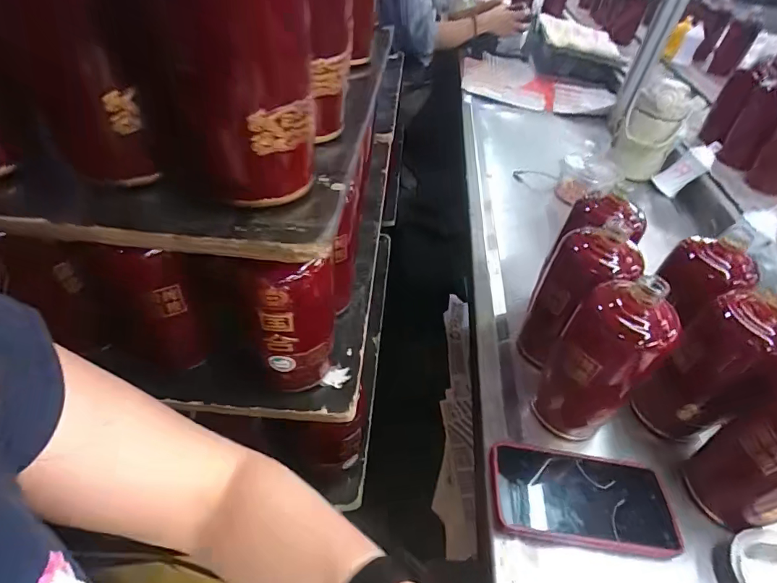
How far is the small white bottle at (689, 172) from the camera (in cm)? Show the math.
Edges: (658, 190), (720, 143)
Physical size ≈ 15.9 cm
Apparent size = √((720 - 658)² + (190 - 143)²) = 78 px
Focal length ≈ 440 px
Distance from the camera = focal length × physical size / apparent size = 440 × 15.9 / 78 = 89.7 cm
